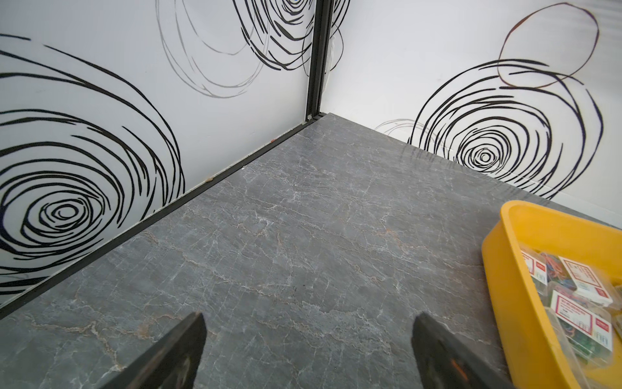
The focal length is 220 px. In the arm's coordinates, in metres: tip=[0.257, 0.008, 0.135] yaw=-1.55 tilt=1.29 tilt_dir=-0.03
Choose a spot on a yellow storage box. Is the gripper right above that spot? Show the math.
Yellow storage box: pixel (536, 223)
Going straight down, the gripper lands at: (286, 380)
Gap right in the image ≈ 0.321 m
Gap up in the image ≈ 0.152 m
Image right, in the arm's axes = (cos(yaw), sin(yaw)) = (cos(-1.55), sin(-1.55)) = (0.021, -1.000)
Image up, in the arm's axes = (-sin(yaw), cos(yaw)) = (1.000, 0.021)
Move = gap right · image right + gap up · image up = 0.321 · (0.021, -1.000) + 0.152 · (1.000, 0.021) = (0.159, -0.318) m
New position = tip + move = (0.257, 0.008) + (0.159, -0.318) = (0.416, -0.310) m
Distance to move = √(0.159² + (-0.318)²) = 0.356 m
Lined up (within 0.02 m)? 0.356 ≥ 0.02, so no
